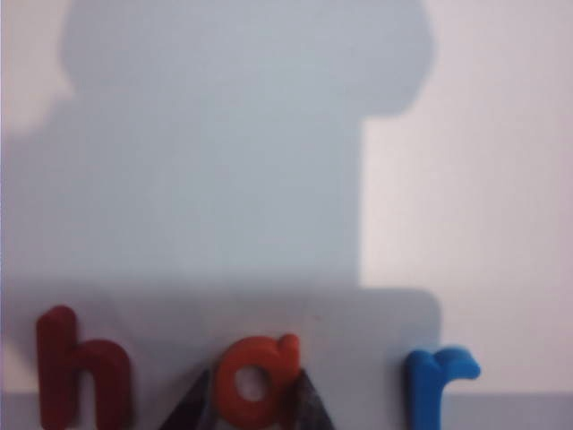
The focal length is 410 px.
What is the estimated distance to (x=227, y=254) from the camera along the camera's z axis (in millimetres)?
98

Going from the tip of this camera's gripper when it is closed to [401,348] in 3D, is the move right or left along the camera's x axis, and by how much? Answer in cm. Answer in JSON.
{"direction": "right", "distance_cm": 3.6}

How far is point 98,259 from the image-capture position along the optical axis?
0.323 feet

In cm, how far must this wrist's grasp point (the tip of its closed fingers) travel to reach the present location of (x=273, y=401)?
0.8

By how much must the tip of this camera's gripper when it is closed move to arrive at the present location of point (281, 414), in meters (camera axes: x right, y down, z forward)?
(0.007, 0.010, 0.001)

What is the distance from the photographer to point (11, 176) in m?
0.10

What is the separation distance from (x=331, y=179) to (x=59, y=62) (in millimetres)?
66

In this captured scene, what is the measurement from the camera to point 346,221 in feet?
0.32

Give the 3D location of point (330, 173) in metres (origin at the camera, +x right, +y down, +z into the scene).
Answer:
(0.009, -0.009, 0.095)

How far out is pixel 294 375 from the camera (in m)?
0.10

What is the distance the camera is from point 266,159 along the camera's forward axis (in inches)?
3.71

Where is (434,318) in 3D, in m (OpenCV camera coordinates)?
(0.035, 0.026, 0.101)

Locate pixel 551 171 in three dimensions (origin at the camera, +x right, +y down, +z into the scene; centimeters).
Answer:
(6.0, -1.0, 9.5)

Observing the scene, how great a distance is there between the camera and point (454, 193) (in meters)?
0.10

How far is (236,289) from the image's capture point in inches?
3.93

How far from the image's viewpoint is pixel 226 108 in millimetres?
92

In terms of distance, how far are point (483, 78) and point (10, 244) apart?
0.12m

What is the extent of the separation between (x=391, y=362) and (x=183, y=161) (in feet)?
0.23

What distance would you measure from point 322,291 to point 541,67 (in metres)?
0.07

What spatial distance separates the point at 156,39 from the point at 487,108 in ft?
0.25

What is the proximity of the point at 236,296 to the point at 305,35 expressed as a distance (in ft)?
0.20
